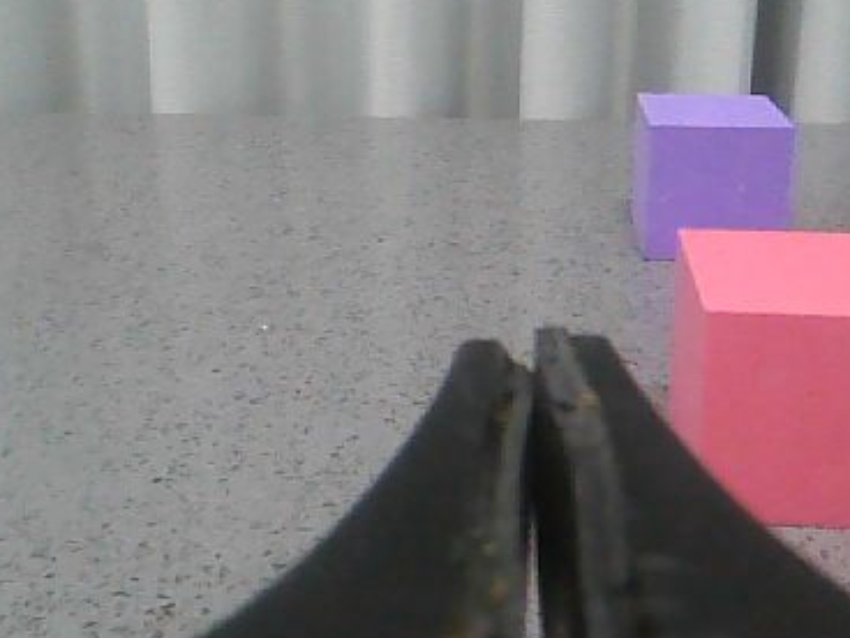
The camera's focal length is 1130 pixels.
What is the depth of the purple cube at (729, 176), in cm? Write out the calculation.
Real size ≈ 6.5 cm
Edge pixels: (634, 175), (791, 178)
Size in the image = sqrt((791 - 634)^2 + (178 - 175)^2) = 157 px
Depth = focal length * real size / size in the image = 1130 * 6.5 / 157 = 46.8 cm
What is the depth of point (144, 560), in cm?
27.9
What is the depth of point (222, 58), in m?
0.710
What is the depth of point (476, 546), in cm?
7.6
